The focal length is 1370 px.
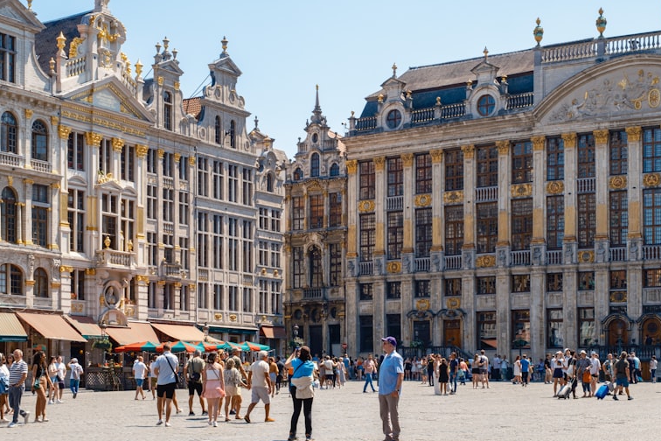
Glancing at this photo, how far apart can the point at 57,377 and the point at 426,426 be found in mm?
18673

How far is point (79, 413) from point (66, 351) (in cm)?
2769

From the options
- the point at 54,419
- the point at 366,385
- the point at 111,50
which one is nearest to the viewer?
the point at 54,419

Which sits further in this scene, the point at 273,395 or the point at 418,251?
the point at 418,251

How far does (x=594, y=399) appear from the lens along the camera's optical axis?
44.7 metres

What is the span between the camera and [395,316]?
3146 inches

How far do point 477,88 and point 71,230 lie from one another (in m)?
25.2

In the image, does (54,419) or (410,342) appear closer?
(54,419)

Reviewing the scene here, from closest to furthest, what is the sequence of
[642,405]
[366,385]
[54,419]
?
[54,419], [642,405], [366,385]

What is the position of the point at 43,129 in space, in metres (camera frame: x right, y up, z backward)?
(-13.38, 4.21, -63.86)

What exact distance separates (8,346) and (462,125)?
28.9m

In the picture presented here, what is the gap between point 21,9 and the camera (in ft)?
204

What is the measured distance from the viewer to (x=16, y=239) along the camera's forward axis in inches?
2447

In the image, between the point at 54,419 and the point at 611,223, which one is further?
the point at 611,223

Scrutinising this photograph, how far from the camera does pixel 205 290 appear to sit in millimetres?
75245

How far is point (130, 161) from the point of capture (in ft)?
229

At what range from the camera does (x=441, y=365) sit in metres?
50.3

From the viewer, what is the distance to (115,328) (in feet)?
219

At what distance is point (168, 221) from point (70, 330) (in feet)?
36.8

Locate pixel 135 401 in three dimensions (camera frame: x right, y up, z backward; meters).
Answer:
(-6.40, -5.94, -45.28)

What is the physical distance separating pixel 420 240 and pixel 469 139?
655 cm

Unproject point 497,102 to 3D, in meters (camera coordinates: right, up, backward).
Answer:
(9.33, 6.58, -76.87)

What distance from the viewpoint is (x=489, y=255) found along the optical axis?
7641 centimetres
